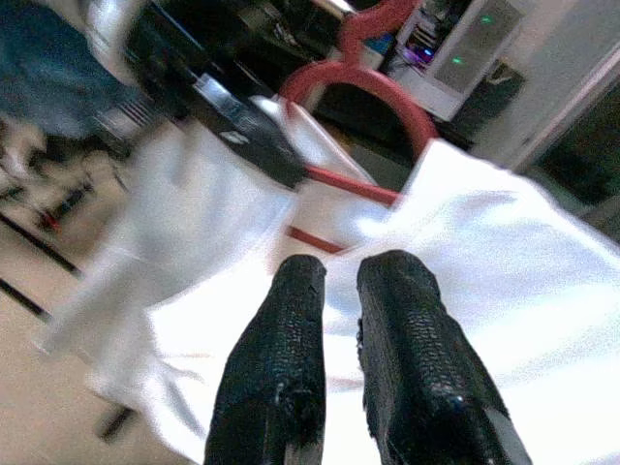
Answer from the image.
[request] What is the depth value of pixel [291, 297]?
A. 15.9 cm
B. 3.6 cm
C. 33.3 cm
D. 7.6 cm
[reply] D
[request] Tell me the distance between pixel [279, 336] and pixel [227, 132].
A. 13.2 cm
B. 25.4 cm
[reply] A
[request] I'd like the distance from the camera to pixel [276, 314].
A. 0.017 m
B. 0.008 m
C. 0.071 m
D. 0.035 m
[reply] C
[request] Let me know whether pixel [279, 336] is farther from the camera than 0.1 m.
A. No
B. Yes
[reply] A
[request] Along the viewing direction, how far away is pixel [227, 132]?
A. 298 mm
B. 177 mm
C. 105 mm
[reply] B
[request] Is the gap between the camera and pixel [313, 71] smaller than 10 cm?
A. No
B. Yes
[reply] A
